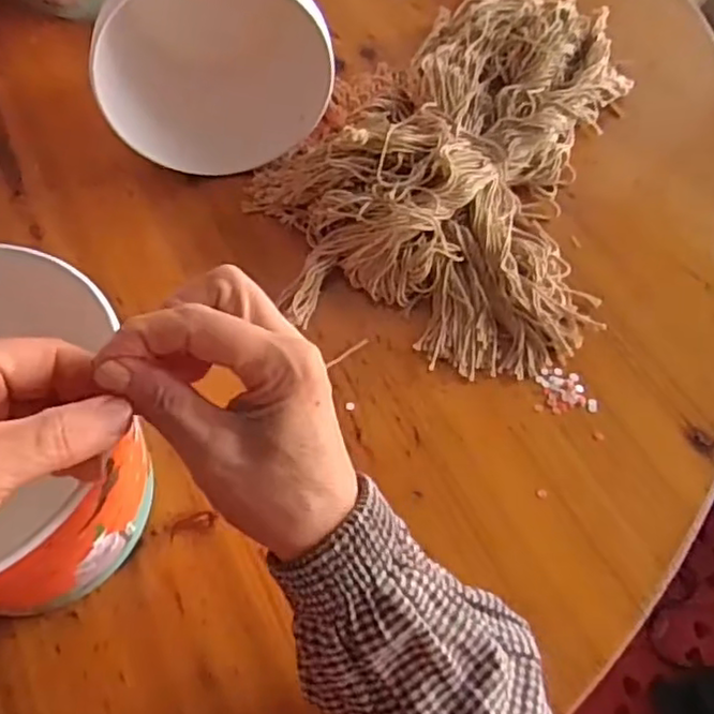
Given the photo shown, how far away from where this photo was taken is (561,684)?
0.382m

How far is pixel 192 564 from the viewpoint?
0.400 metres

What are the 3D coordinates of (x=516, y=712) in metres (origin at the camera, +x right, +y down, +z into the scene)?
(0.062, 0.139, 0.288)

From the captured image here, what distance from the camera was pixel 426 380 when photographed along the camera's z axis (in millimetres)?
462

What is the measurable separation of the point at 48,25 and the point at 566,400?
1.898 feet

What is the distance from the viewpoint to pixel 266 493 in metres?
0.255

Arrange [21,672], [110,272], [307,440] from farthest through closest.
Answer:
1. [110,272]
2. [21,672]
3. [307,440]

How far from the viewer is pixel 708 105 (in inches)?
23.45

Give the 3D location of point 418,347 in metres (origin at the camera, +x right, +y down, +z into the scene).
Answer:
(0.041, -0.007, 0.473)

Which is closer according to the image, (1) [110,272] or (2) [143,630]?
(2) [143,630]

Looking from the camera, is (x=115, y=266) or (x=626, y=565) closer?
(x=626, y=565)

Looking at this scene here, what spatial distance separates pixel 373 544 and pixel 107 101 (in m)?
0.362

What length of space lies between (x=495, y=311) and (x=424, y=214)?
8.2cm

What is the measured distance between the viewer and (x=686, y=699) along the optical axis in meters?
0.601

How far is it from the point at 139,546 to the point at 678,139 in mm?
517

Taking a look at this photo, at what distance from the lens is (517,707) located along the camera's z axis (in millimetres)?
291

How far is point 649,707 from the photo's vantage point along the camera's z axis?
629 millimetres

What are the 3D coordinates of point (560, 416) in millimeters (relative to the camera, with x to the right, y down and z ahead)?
(129, 37, 454)

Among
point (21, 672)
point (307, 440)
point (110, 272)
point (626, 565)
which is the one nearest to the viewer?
point (307, 440)

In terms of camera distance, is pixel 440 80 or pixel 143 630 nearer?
pixel 143 630

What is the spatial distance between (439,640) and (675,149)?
469mm

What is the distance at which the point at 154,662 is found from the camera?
0.377m

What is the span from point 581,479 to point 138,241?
350 millimetres
